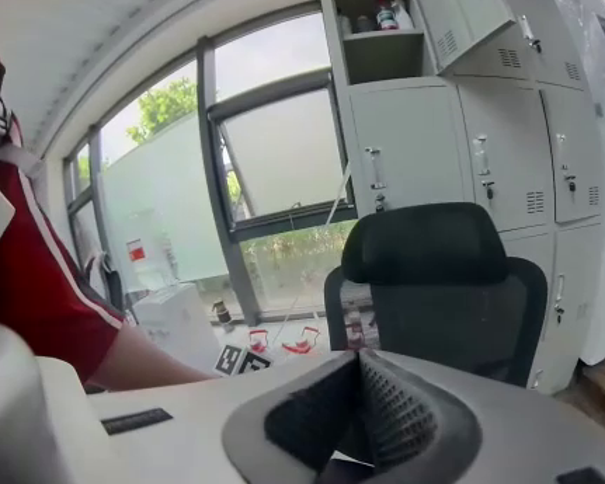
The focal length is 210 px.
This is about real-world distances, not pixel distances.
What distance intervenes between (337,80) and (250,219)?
1085mm

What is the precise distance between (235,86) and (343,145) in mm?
939

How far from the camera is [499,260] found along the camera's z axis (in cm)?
28.6

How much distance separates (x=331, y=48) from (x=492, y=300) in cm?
77.2

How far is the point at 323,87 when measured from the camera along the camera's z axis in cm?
119.8

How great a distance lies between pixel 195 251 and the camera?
66.83 inches

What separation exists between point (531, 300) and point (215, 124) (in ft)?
6.134

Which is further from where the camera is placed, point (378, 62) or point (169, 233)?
point (169, 233)

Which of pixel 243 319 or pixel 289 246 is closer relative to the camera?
pixel 289 246

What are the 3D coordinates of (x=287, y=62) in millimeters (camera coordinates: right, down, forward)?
(-168, -1235, 1257)

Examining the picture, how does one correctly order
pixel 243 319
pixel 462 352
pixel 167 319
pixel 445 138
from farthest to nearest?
pixel 243 319 → pixel 167 319 → pixel 445 138 → pixel 462 352

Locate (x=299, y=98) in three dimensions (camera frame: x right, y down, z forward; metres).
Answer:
(-0.056, -0.944, 1.285)

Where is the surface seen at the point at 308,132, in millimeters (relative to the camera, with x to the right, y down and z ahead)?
(15, -718, 1331)

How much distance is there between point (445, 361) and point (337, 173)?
1.223m

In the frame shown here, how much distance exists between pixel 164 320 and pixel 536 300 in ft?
5.043

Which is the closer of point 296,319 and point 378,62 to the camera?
point 378,62

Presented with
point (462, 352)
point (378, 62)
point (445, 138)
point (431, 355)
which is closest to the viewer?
point (462, 352)

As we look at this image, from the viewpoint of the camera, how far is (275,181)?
147.8 centimetres

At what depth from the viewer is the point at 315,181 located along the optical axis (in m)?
1.402

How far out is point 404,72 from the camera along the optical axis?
62.3cm

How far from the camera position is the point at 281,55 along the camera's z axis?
1.260m

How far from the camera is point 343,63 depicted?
1.595 ft

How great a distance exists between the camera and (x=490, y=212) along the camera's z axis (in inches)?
17.16
